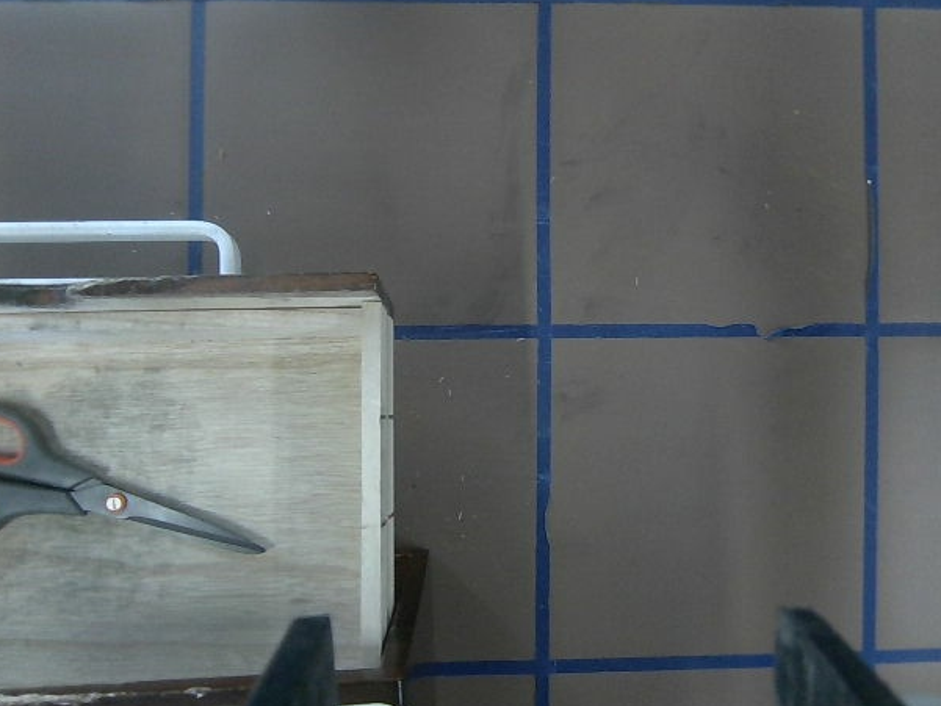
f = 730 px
<question>teleop check: sideways distance from claw to the scissors @ 33,481?</question>
<answer>left by 9.9 inches</answer>
<question>gripper pushed 14 inches where it points... still short of the scissors @ 33,481?</question>
<answer>no</answer>
